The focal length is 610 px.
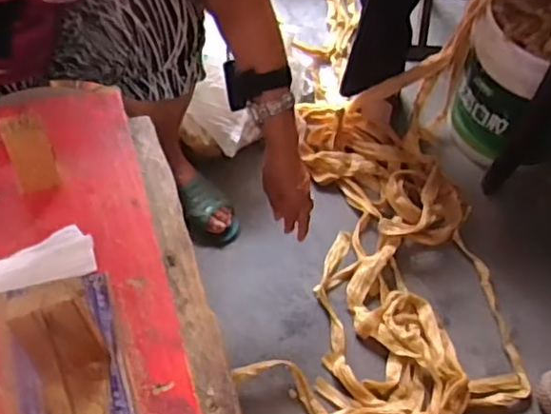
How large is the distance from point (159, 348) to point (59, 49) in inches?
21.10

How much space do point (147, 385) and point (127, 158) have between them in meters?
0.221

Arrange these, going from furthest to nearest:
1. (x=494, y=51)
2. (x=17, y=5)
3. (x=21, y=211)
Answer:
(x=494, y=51) > (x=17, y=5) > (x=21, y=211)

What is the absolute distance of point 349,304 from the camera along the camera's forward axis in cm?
97.4

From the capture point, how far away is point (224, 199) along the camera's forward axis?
1.037 meters

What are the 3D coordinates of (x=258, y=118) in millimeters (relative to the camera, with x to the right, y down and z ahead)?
(-25, -118, 843)

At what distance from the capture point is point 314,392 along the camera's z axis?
35.03 inches

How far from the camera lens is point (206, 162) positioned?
3.554ft

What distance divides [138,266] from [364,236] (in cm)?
61.8

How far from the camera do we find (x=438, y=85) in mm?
1190

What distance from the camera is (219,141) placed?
102.9cm

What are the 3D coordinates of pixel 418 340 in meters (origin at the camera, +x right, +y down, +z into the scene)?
(0.215, 0.203, 0.915)

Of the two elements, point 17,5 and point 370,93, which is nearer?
point 17,5

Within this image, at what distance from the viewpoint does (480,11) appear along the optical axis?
1.084m

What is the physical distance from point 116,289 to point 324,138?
729 millimetres

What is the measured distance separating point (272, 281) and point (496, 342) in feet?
1.191

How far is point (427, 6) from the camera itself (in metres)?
1.329

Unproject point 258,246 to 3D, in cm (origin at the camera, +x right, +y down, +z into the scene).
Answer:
(-3.0, 7.0, 103.1)

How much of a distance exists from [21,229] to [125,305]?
11.5cm

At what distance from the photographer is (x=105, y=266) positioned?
48.9 cm

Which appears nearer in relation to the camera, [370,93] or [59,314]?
[59,314]

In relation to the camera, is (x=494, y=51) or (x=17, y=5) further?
(x=494, y=51)

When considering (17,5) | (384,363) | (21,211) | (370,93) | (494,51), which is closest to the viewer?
(21,211)
